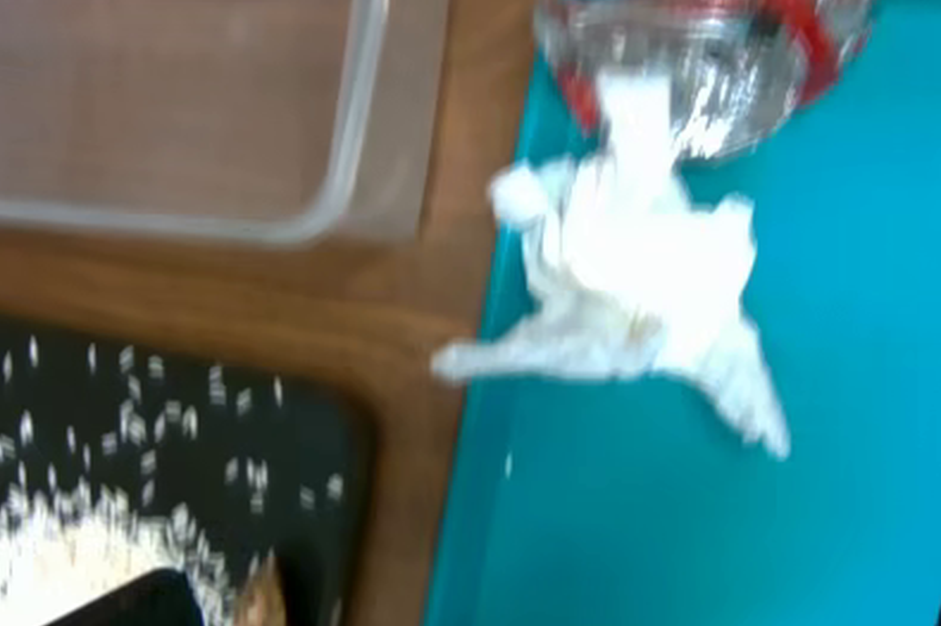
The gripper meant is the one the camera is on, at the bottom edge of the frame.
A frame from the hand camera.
The lateral move that lines the hand up with the white napkin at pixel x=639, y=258 is 2.4cm right.
Only counting the approach direction, the white napkin is forward of the fingertip plane by 17.1cm.
